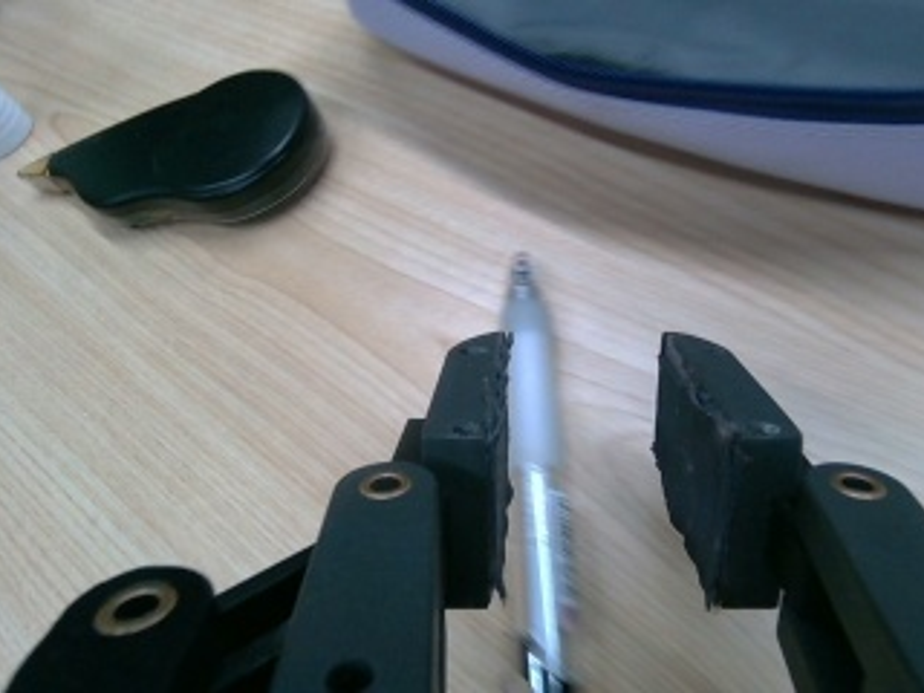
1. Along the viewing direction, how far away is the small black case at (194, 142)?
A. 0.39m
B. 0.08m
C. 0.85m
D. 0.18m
D
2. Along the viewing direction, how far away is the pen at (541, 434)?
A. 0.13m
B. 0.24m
A
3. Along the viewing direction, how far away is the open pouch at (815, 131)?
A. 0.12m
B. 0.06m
A
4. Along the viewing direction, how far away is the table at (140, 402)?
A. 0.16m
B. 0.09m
A
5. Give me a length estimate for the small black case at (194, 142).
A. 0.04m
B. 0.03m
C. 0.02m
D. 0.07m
D
